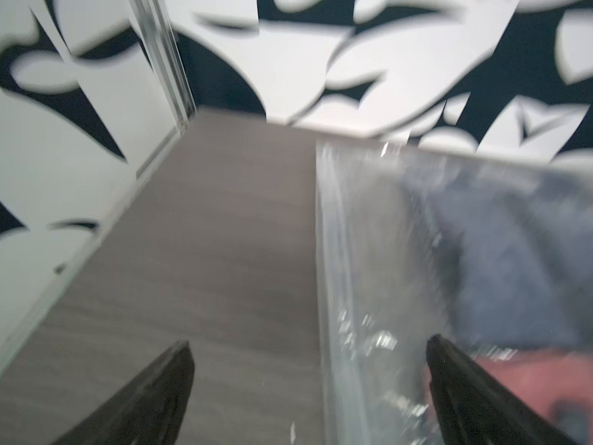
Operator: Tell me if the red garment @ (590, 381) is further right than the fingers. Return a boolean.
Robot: true
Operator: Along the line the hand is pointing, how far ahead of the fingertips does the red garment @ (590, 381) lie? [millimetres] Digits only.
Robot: 60
